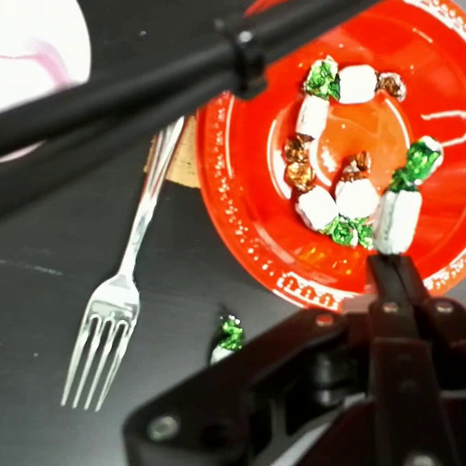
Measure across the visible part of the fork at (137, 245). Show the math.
Actual size ≈ 16.6 cm
Opposite edges: (75, 408), (182, 129)
Size in the image = sqrt((182 - 75)^2 + (408 - 129)^2) = 299 px
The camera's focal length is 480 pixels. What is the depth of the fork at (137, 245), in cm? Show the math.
Distance = focal length * actual size / size in the image = 480 * 16.6 / 299 = 26.6 cm
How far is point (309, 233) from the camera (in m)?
0.271
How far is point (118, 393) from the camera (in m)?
0.271
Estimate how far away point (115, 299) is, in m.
0.262
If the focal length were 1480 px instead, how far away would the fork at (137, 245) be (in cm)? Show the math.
Distance = focal length * actual size / size in the image = 1480 * 16.6 / 299 = 82.2 cm
